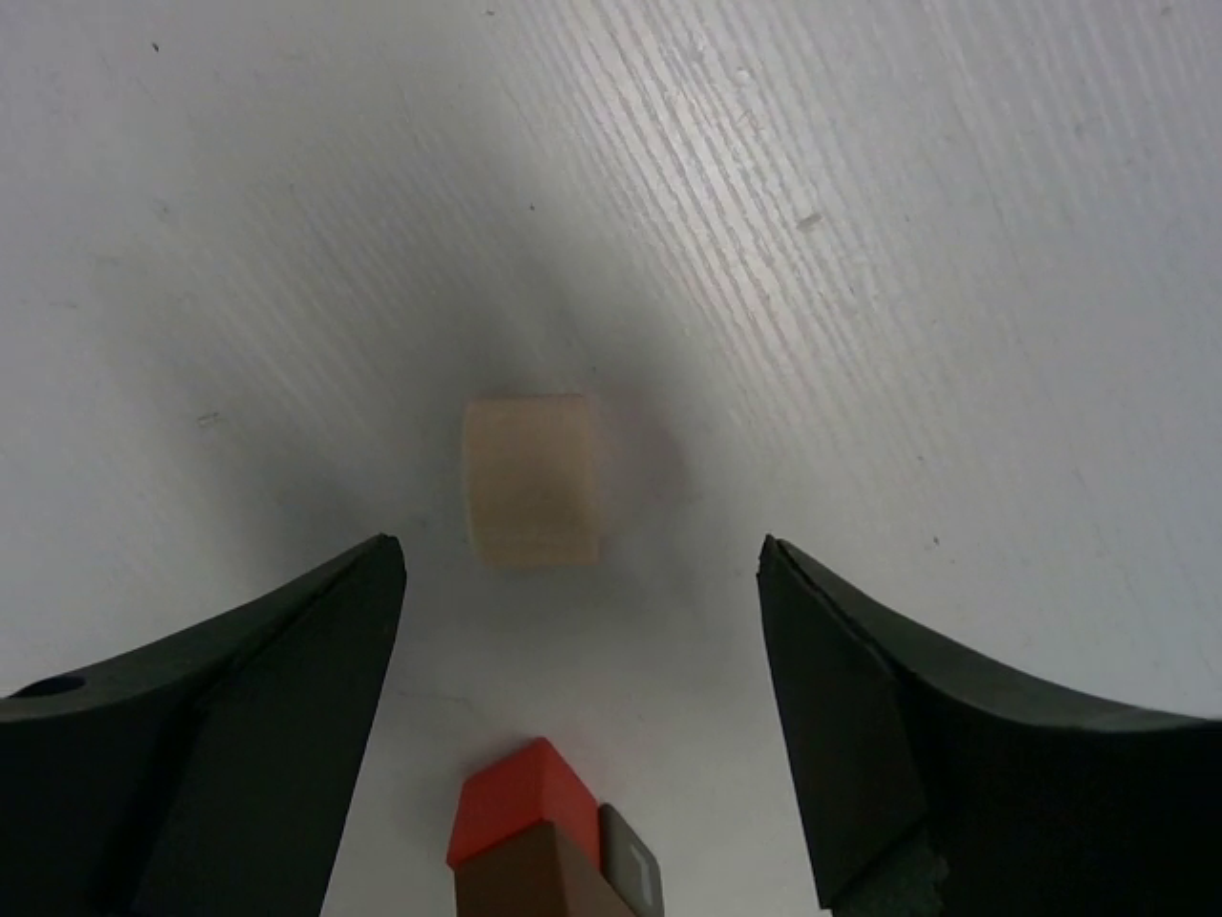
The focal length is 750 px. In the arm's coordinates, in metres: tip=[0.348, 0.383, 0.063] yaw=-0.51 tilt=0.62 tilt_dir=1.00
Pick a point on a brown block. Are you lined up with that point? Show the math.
Brown block: pixel (527, 447)
Spot straight below the gripper: (580, 514)
Offset right in the image ~ -0.012 m
Offset up in the image ~ 0.015 m
Image right, in the arm's axes = (cos(yaw), sin(yaw)) = (cos(-0.51), sin(-0.51)) = (0.873, -0.488)
Image up, in the arm's axes = (-sin(yaw), cos(yaw)) = (0.488, 0.873)
Move = offset right * image right + offset up * image up = -0.012 * (0.873, -0.488) + 0.015 * (0.488, 0.873) = (-0.003, 0.019) m
Goal = tip + move = (0.348, 0.383) + (-0.003, 0.019) = (0.345, 0.402) m
Length of the move = sqrt((-0.003)**2 + 0.019**2) = 0.019 m
Lined up (within 0.02 m)? 0.019 < 0.02, so yes
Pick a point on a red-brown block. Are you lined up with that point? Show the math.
Red-brown block: pixel (531, 788)
Spot straight below the gripper: (580, 514)
Offset right in the image ~ -0.014 m
Offset up in the image ~ -0.078 m
Image right, in the arm's axes = (cos(yaw), sin(yaw)) = (cos(-0.51), sin(-0.51)) = (0.873, -0.488)
Image up, in the arm's axes = (-sin(yaw), cos(yaw)) = (0.488, 0.873)
Move = offset right * image right + offset up * image up = -0.014 * (0.873, -0.488) + (-0.078) * (0.488, 0.873) = (-0.050, -0.061) m
Goal = tip + move = (0.348, 0.383) + (-0.050, -0.061) = (0.298, 0.322) m
Length of the move = sqrt((-0.050)**2 + (-0.061)**2) = 0.079 m
Lined up (within 0.02 m)? 0.079 >= 0.02, so no
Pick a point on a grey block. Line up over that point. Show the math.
Grey block: pixel (631, 864)
Spot straight below the gripper: (580, 514)
Offset right in the image ~ 0.014 m
Offset up in the image ~ -0.109 m
Image right, in the arm's axes = (cos(yaw), sin(yaw)) = (cos(-0.51), sin(-0.51)) = (0.873, -0.488)
Image up, in the arm's axes = (-sin(yaw), cos(yaw)) = (0.488, 0.873)
Move = offset right * image right + offset up * image up = 0.014 * (0.873, -0.488) + (-0.109) * (0.488, 0.873) = (-0.041, -0.102) m
Goal = tip + move = (0.348, 0.383) + (-0.041, -0.102) = (0.307, 0.281) m
Length of the move = sqrt((-0.041)**2 + (-0.102)**2) = 0.110 m
Already lined up (within 0.02 m)? 0.110 >= 0.02, so no
